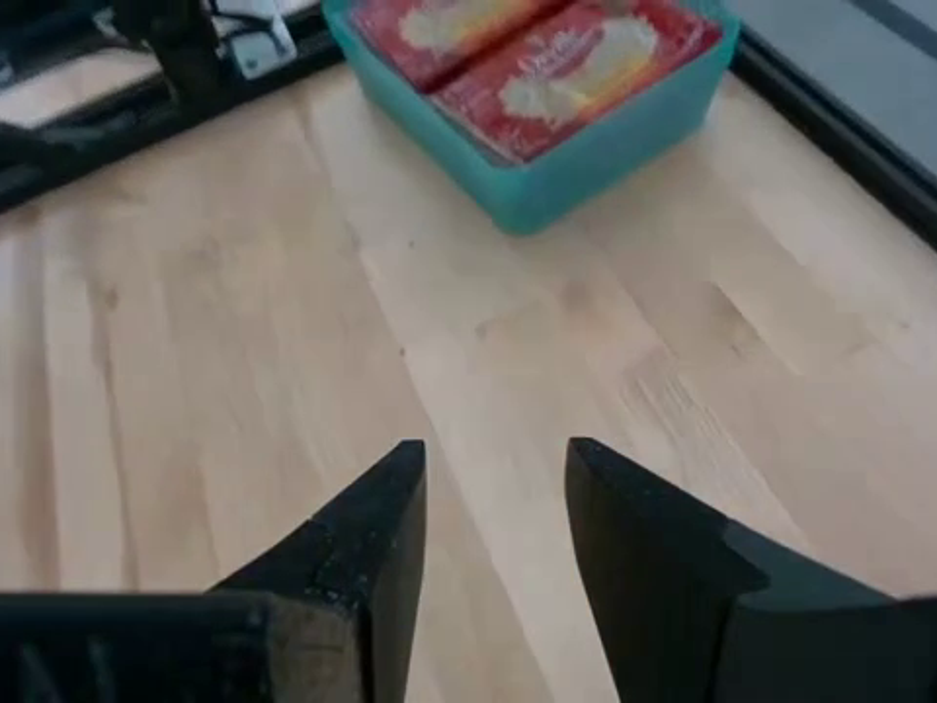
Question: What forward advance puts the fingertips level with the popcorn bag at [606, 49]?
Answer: 356 mm

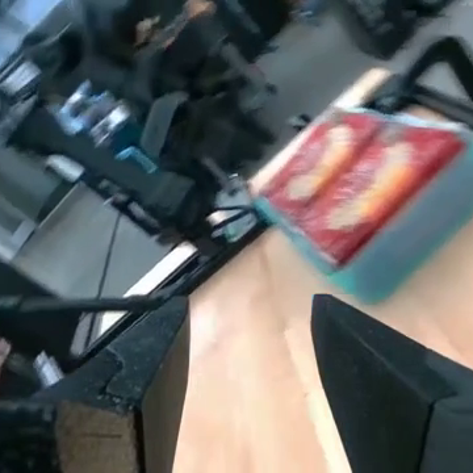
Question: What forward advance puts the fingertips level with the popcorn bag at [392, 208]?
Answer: 276 mm

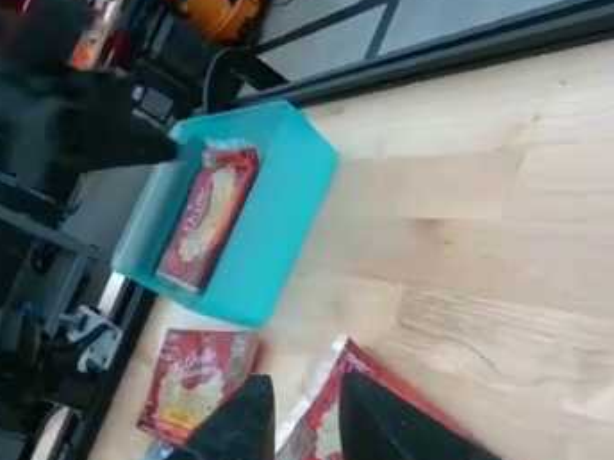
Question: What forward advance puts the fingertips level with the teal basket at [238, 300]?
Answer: 337 mm

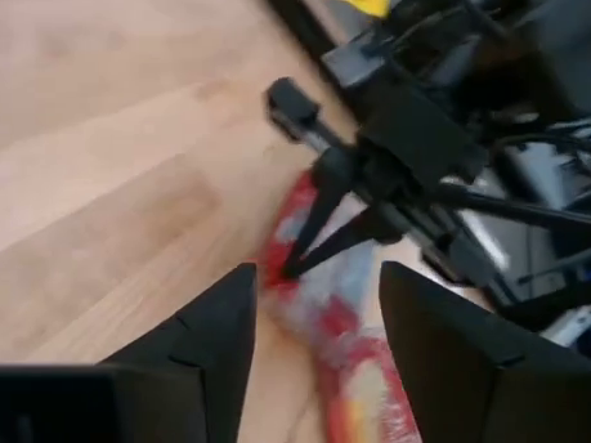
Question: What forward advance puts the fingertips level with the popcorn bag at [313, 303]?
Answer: 179 mm

